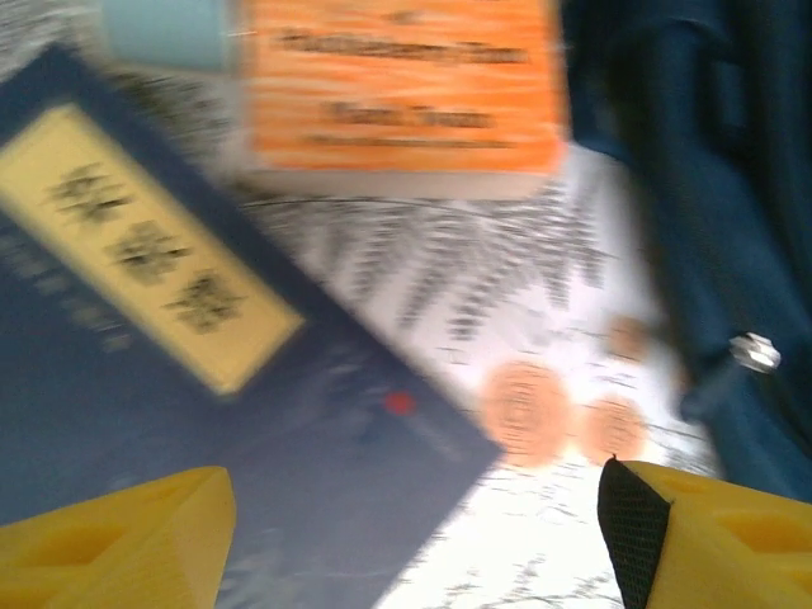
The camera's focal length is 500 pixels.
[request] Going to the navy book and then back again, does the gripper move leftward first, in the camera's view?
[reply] yes
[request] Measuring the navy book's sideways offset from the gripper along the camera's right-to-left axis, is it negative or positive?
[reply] positive
